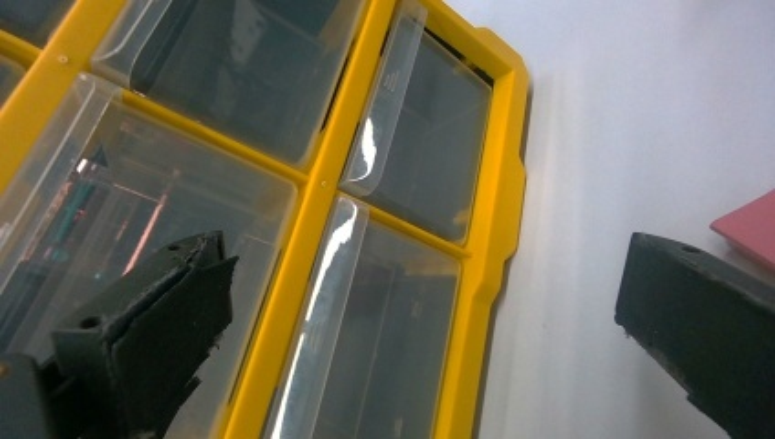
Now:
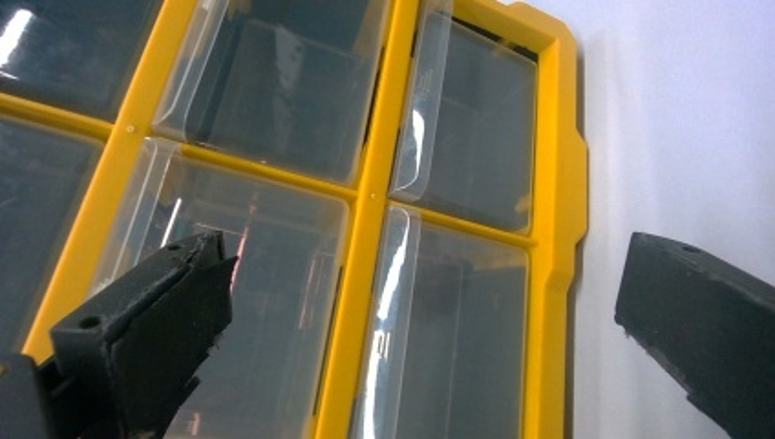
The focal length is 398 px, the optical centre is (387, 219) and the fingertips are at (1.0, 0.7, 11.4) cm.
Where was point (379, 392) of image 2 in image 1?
[302, 384]
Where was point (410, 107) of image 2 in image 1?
[372, 103]
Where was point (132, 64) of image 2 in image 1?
out of view
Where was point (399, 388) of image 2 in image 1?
[324, 382]
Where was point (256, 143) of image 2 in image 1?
[203, 107]
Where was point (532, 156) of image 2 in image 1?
[476, 174]
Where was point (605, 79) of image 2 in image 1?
[550, 116]
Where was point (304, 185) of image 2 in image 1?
[253, 160]
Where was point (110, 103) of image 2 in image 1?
[40, 24]
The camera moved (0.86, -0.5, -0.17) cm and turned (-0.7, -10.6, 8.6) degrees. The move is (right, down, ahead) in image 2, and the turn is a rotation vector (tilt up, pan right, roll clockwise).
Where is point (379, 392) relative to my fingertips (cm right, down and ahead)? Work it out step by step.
In image 1: (302, 384)
Lens distortion: small
With the camera's turn undone = (302, 384) rotated by (0.7, 10.6, -8.6) degrees = (401, 381)
Parallax in x = 401 − 379 = 22 px
Pixels from centre = 401 − 387 = 14 px
Depth = (focal length × move right − pixels from centre × move ahead) ÷ parallax = (398 × 0.86 − 14 × (-0.17)) ÷ 22 = (342.28 − (-2.38)) ÷ 22 = 344.66 ÷ 22 = 15.7 cm
Right of the camera = (x − centre x) × depth ÷ focal length = (379 − 387) × 15.7 ÷ 398 = -0.3 cm
Down from the camera = (y − centre y) × depth ÷ focal length = (392 − 219) × 15.7 ÷ 398 = 6.8 cm
Offset = (right, down, depth) − fingertips = (-0.3, 6.8, 15.7) − (1.0, 0.7, 11.4) = (-1.3, 6.1, 4.3) cm
Between the fingers? no
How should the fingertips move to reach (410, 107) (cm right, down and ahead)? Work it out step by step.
In image 1: (372, 103)
Lens distortion: small
With the camera's turn undone = (372, 103) rotated by (0.7, 10.6, -8.6) degrees = (428, 95)
Parallax in x = 428 − 410 = 18 px
Pixels from centre = 428 − 387 = 41 px
Depth = (focal length × move right − pixels from centre × move ahead) ÷ parallax = (398 × 0.86 − 41 × (-0.17)) ÷ 18 = (342.28 − (-6.97)) ÷ 18 = 349.25 ÷ 18 = 19.4 cm
Right of the camera = (x − centre x) × depth ÷ focal length = (410 − 387) × 19.4 ÷ 398 = 1.1 cm
Down from the camera = (y − centre y) × depth ÷ focal length = (107 − 219) × 19.4 ÷ 398 = -5.5 cm
Offset = (right, down, depth) − fingertips = (1.1, -5.5, 19.4) − (1.0, 0.7, 11.4) = (0.1, -6.2, 8.0) cm
Between the fingers? no
